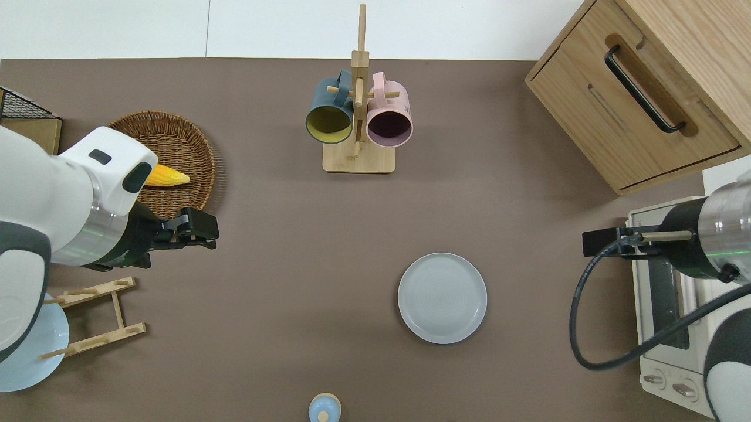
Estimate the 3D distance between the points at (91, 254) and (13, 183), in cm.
10.9
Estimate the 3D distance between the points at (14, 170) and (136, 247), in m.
0.15
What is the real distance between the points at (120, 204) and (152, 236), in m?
0.07
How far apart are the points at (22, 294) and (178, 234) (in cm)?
21.9
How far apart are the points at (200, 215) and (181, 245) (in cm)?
4.3
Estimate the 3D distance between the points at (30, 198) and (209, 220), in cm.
21.9
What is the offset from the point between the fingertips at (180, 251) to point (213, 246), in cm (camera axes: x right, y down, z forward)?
4.9, -0.8, -1.0
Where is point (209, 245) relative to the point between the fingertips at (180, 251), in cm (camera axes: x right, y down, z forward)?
4.8, -1.0, -2.2
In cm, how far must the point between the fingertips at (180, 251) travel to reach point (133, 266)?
5.7
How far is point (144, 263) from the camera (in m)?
0.54
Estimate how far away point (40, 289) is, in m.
0.28
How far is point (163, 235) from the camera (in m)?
0.45
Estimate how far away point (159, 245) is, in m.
0.46
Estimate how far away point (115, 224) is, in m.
0.37
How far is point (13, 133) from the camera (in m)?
0.29
